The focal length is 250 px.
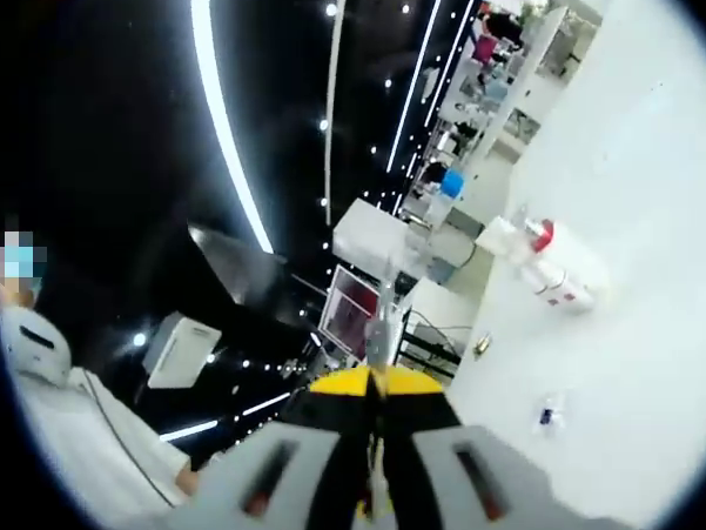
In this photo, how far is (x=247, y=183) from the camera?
1.962 m

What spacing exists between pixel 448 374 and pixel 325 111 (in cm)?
315.8

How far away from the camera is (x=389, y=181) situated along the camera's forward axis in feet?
17.242

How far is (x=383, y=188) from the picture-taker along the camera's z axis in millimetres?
5295

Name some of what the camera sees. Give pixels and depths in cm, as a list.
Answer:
- red cap (548, 232): 22.1 cm
- long ceiling light strip (222, 125): 134.8 cm

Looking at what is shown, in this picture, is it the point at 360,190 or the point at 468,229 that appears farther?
the point at 360,190

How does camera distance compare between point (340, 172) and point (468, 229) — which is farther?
point (340, 172)

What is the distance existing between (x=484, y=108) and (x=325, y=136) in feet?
9.421

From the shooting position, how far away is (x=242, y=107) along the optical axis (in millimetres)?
1773

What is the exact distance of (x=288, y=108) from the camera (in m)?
2.227

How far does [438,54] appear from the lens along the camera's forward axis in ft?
11.773

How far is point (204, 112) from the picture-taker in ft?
4.677

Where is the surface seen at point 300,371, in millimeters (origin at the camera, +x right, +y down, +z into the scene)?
(-1206, 2372, 5006)

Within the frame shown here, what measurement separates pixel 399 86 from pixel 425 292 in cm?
394.4

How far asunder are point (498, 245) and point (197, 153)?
223.1 cm

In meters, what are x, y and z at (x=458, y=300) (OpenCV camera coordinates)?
(0.954, 0.327, 2.065)

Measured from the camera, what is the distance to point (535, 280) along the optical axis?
251mm

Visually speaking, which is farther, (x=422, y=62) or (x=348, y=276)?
(x=422, y=62)
